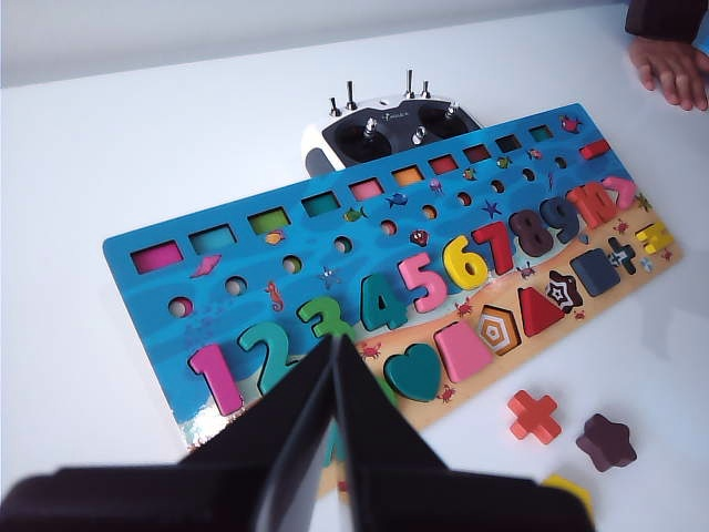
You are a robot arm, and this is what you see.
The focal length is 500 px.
<question>What depth does the camera see pixel <689, 495> at?
Options: 0.317 m | 0.515 m | 0.195 m</question>
<answer>0.317 m</answer>
<question>What is the distance between the camera and pixel <644, 248>?
Options: 0.447 m | 0.236 m</question>
<answer>0.447 m</answer>
<question>Which is farther out, pixel <552, 377> or pixel <261, 23>?
Options: pixel <552, 377> | pixel <261, 23></question>
<answer>pixel <261, 23></answer>
<question>distance camera pixel <586, 382>
Options: 0.168 m | 0.358 m | 0.763 m | 1.626 m</question>
<answer>0.358 m</answer>
<question>For this image, is pixel <564, 61> less than 2 m away from the camera?
Options: Yes | No</question>
<answer>Yes</answer>
<question>Tell me the distance between pixel <586, 382> and pixel <644, 248>.
Options: 0.052 m | 0.161 m | 0.282 m | 0.092 m</question>
<answer>0.161 m</answer>
